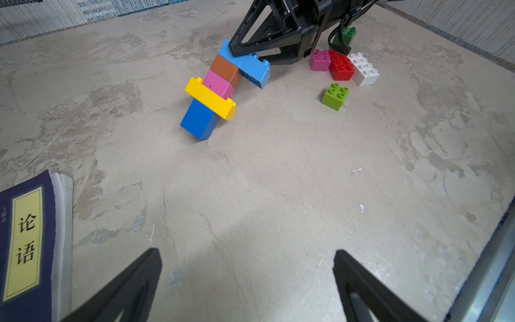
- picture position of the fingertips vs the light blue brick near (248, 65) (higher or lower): lower
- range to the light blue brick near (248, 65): 22.1 cm
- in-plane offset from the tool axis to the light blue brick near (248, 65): 0.0 cm to the left; 8.1 cm up
